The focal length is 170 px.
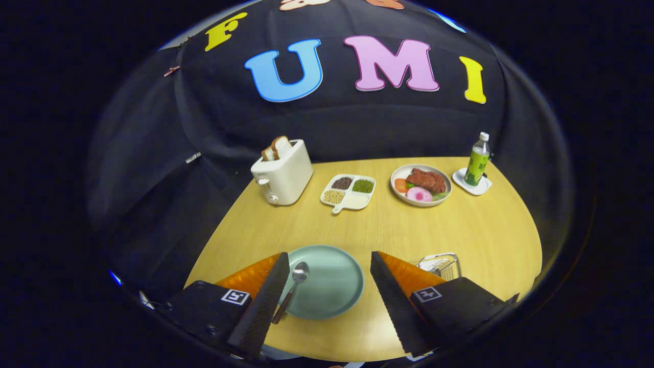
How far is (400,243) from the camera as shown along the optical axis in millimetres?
342

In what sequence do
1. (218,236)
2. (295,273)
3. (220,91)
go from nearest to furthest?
(295,273) < (218,236) < (220,91)

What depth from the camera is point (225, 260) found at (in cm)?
37.1

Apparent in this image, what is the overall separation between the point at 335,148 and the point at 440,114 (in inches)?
19.72

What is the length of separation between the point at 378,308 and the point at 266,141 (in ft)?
2.667

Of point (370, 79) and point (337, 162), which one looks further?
point (337, 162)

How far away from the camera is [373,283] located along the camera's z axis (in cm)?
27.5

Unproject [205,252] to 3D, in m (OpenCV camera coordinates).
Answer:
(-0.419, 0.236, 0.402)

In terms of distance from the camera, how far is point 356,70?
0.449 meters

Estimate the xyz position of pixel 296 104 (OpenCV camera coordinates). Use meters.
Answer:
(-0.140, -0.396, 0.578)

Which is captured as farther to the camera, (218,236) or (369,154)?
(369,154)

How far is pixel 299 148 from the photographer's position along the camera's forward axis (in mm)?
551

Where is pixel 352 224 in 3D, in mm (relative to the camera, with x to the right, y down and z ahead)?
(55, 101, 424)

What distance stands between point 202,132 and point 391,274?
1035mm

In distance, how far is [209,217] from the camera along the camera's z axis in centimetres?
79.9

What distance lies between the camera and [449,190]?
415 mm

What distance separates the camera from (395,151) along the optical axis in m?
0.677

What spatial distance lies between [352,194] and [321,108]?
403 millimetres

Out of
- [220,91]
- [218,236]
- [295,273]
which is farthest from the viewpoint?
[220,91]

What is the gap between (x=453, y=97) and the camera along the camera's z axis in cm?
44.3

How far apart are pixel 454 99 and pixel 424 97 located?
0.161 m

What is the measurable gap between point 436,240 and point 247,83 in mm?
902

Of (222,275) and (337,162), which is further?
(337,162)
